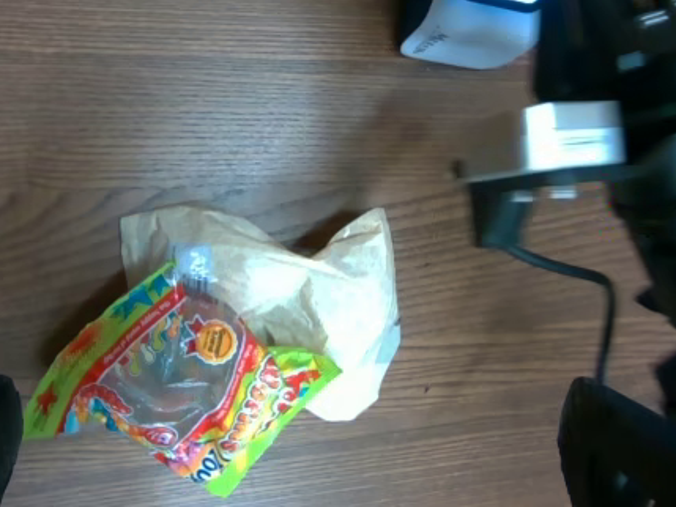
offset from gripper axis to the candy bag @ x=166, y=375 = Left 67 millimeters and down 135 millimeters.
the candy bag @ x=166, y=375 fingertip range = 215 millimeters.
